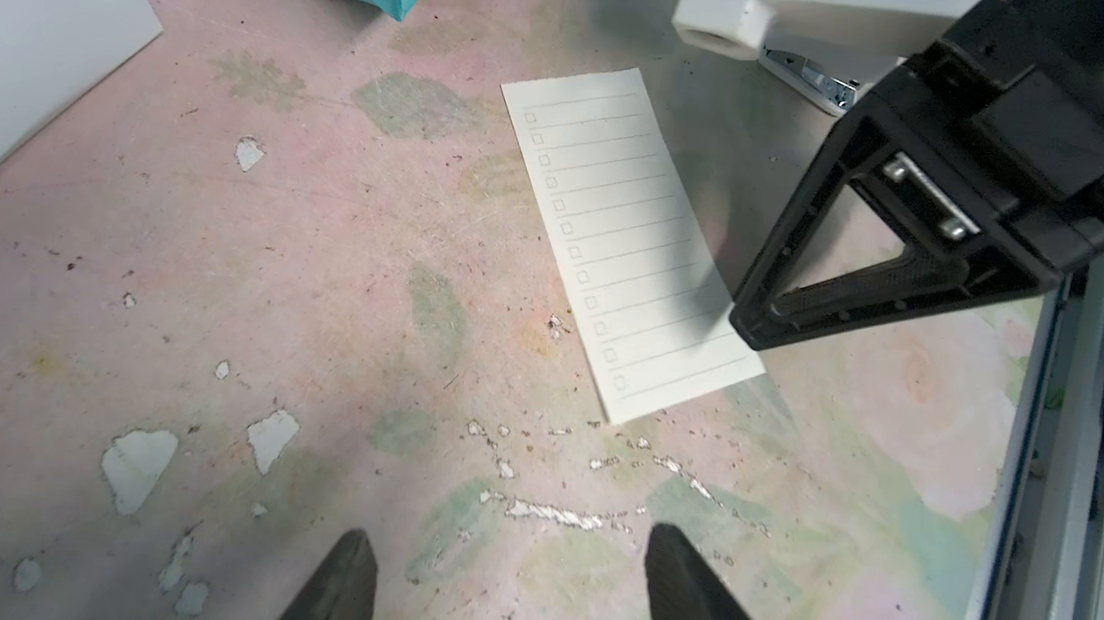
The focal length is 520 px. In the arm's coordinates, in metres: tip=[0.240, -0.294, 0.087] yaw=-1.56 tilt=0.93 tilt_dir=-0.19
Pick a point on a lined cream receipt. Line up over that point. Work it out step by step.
Lined cream receipt: at (647, 293)
Where the gripper would land: (446, 518)
Gap right in the picture ~ 0.077 m
Gap up in the picture ~ 0.074 m
Picture right, in the arm's axes = (cos(yaw), sin(yaw)) = (cos(-1.56), sin(-1.56)) = (0.011, -1.000)
Picture up, in the arm's axes = (-sin(yaw), cos(yaw)) = (1.000, 0.011)
Move = gap right * picture right + gap up * picture up = 0.077 * (0.011, -1.000) + 0.074 * (1.000, 0.011) = (0.075, -0.076) m
Target = tip + move = (0.240, -0.294) + (0.075, -0.076) = (0.315, -0.370) m
Length of the move = sqrt(0.075**2 + (-0.076)**2) = 0.107 m
Already lined up (within 0.02 m)? 0.107 >= 0.02, so no
